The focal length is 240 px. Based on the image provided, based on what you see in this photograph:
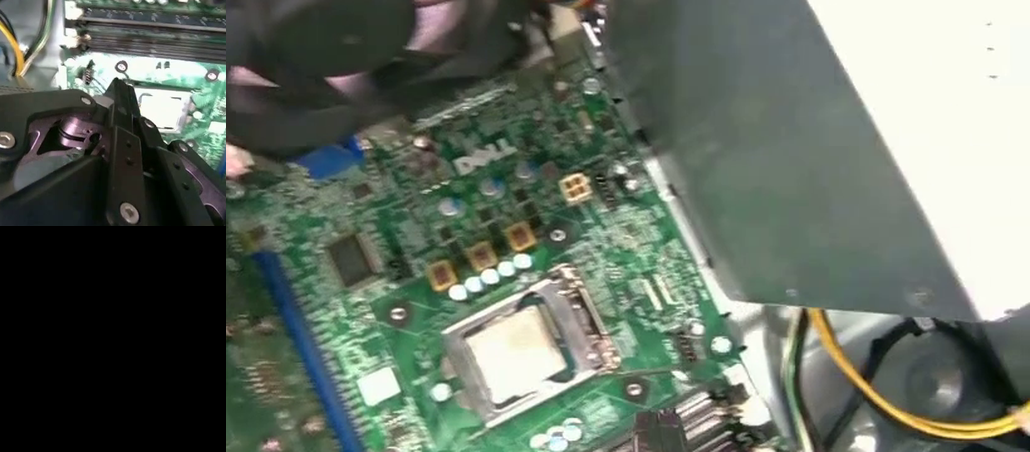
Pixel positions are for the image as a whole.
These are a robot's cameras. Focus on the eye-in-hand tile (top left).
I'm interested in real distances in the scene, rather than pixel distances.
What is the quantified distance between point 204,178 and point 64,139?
64 millimetres

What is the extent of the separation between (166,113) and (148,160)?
0.410 feet

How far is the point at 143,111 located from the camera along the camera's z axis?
0.224 metres

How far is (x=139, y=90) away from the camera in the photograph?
0.703ft

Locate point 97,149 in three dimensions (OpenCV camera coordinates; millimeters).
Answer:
(-7, 16, 105)

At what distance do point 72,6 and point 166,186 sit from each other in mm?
152

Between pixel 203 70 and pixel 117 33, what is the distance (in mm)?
78

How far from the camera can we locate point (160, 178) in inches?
3.61

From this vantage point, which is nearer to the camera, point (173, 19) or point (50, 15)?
point (173, 19)

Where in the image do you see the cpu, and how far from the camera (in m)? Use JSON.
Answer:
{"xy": [167, 107], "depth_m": 0.220}

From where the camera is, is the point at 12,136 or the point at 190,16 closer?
the point at 12,136

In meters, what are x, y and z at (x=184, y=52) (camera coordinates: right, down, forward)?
(0.056, -0.048, 0.192)

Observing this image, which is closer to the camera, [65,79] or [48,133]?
[48,133]

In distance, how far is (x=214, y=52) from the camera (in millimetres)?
189

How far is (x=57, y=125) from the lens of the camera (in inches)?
4.39

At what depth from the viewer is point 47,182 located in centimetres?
6.9

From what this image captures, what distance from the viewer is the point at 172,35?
18.9 centimetres

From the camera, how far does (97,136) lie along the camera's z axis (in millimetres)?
118
